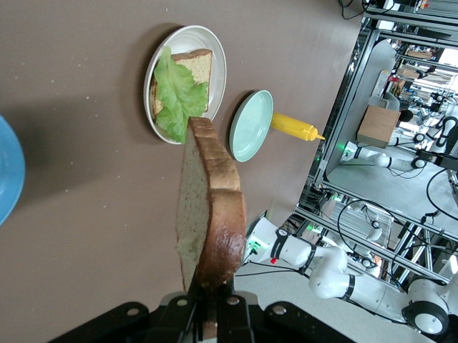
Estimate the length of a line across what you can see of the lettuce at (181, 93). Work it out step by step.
True size ~ 12.4 cm
Edge pixels: (181, 65), (181, 142)
Size in the image = 142 - 65 = 77 px
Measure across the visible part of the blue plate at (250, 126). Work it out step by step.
True size ~ 19.8 cm
Edge pixels: (238, 160), (263, 90)
Size in the image = sqrt((263 - 238)**2 + (160 - 90)**2) = 74 px
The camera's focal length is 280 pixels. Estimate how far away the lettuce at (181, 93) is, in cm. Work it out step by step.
Depth = focal length * true size / size in the image = 280 * 12.4 / 77 = 45.1 cm
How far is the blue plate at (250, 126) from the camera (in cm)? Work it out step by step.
Depth = focal length * true size / size in the image = 280 * 19.8 / 74 = 74.9 cm
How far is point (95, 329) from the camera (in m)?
0.10
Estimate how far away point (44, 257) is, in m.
0.40
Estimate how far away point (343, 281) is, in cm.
105.0
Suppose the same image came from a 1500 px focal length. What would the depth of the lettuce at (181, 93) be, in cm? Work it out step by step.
Depth = focal length * true size / size in the image = 1500 * 12.4 / 77 = 241.6 cm
